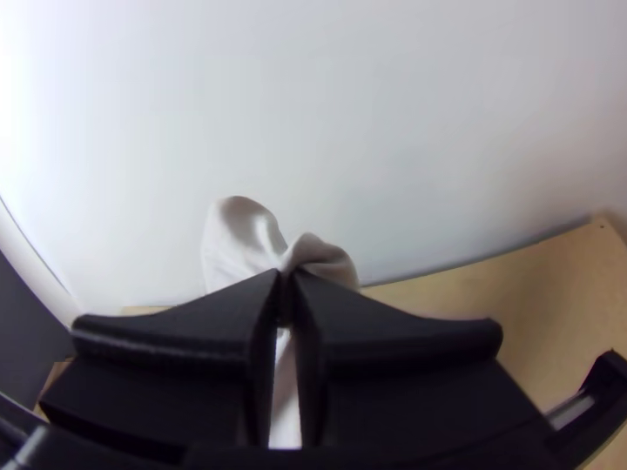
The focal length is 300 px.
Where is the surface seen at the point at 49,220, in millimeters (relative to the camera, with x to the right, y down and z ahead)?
(-728, -13, 590)

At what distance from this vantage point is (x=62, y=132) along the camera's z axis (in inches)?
16.45

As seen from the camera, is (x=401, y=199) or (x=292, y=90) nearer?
(x=292, y=90)

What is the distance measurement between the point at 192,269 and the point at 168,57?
42.2cm

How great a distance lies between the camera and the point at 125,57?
33.0cm

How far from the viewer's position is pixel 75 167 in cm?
46.6

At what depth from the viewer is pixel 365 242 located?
500 mm

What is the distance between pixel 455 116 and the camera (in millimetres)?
351

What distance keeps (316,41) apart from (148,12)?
0.828 ft

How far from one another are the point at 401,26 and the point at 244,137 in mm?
267

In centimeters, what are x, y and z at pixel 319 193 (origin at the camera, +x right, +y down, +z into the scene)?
(0.9, -6.3, 45.2)

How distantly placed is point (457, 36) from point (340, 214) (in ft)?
1.039

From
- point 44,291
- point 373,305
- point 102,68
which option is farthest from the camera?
point 44,291

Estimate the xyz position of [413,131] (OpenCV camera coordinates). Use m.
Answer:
(0.138, -0.136, 0.374)

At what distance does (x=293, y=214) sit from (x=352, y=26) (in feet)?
0.977

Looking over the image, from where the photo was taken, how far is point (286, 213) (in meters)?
0.482

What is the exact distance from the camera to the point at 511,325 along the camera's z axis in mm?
339

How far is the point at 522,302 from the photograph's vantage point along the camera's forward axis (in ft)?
1.161

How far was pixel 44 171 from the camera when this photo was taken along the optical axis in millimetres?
486

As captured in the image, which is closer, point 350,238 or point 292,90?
point 292,90

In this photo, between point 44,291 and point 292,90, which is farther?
point 44,291

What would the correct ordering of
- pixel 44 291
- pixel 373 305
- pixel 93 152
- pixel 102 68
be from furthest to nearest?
pixel 44 291
pixel 93 152
pixel 102 68
pixel 373 305

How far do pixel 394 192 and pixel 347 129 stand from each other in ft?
0.398
